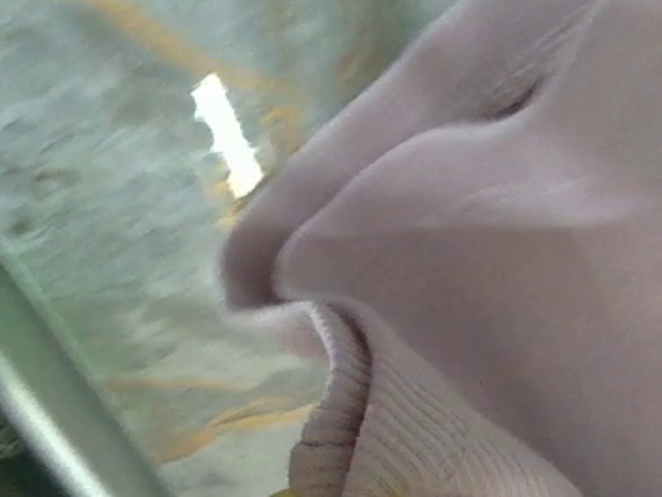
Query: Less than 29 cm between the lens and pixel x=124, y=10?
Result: yes
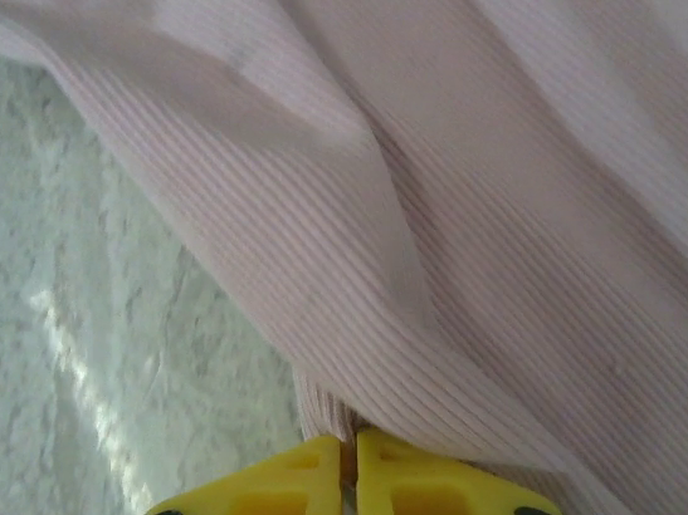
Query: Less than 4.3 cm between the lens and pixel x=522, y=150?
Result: no
